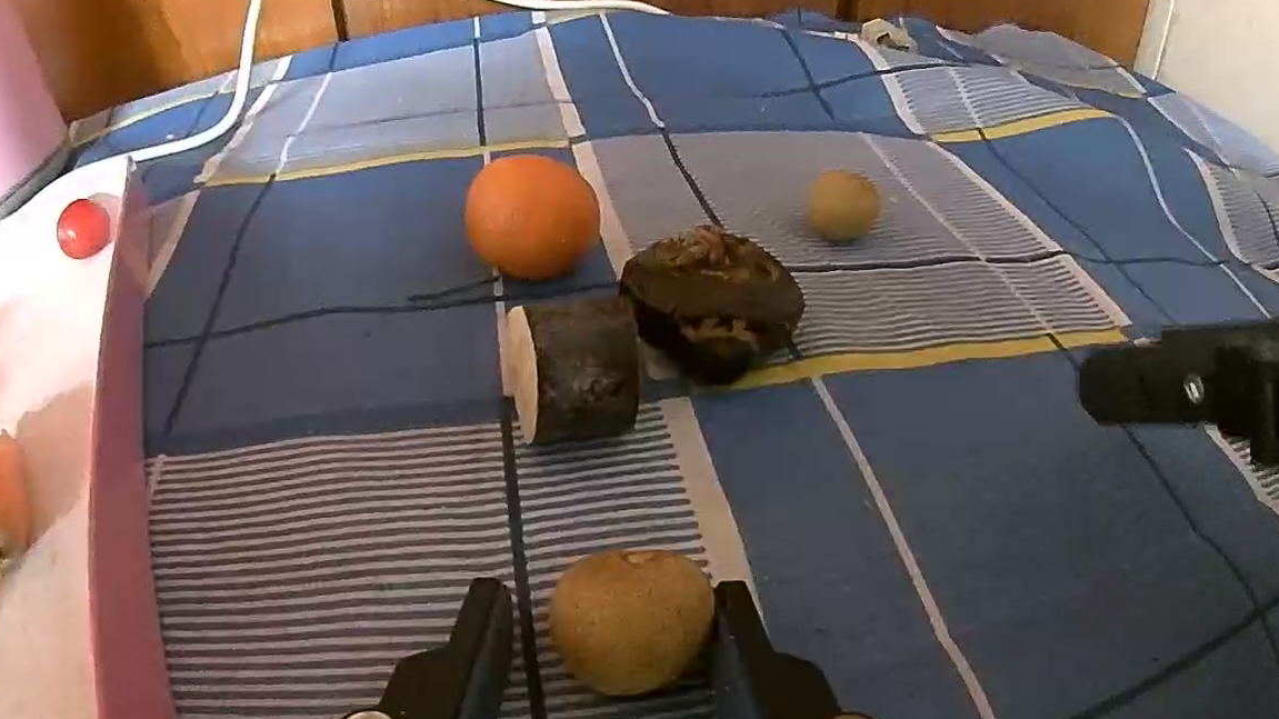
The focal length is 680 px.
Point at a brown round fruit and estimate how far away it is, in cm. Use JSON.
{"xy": [633, 618], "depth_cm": 10.2}
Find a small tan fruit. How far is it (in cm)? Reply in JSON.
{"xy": [842, 207], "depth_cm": 21.1}
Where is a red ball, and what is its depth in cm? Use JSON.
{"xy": [81, 226], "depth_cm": 21.1}
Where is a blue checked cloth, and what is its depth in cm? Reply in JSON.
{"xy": [943, 536], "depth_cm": 13.6}
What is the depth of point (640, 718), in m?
0.109
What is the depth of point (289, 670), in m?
0.115
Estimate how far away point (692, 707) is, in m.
0.110
